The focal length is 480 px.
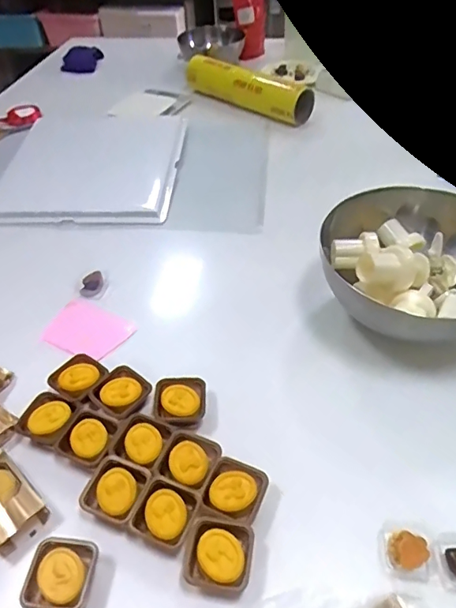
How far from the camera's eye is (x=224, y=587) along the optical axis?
0.466m

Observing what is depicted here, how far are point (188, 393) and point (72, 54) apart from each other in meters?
1.232

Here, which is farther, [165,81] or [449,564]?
[165,81]

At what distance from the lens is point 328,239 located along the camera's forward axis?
0.684m

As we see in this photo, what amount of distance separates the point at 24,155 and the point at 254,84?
56.7 cm

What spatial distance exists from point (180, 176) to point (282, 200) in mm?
214

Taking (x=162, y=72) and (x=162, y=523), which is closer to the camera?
(x=162, y=523)

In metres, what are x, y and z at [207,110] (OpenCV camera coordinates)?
(-0.050, -0.477, 1.180)

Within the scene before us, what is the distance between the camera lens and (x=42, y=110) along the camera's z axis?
1198 mm

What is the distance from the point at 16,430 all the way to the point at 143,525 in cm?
21.1

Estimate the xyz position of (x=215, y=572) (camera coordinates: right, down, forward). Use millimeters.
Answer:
(-12, 264, 472)

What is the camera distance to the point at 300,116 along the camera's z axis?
3.752 feet

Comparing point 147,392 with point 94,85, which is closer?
point 147,392

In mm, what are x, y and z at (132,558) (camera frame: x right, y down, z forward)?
(-100, 267, 502)

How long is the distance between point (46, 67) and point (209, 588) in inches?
56.25

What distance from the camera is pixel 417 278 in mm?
649

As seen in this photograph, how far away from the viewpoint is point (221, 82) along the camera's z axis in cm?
120.6

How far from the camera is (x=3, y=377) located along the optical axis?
0.666 m

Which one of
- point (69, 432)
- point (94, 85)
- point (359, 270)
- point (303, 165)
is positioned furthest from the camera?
point (94, 85)

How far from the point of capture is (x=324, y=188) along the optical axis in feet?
3.393

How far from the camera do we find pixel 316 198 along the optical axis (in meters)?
1.004

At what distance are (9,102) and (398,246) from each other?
3.873 ft

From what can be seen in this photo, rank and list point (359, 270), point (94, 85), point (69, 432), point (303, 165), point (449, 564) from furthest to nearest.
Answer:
point (94, 85) > point (303, 165) > point (359, 270) > point (69, 432) > point (449, 564)
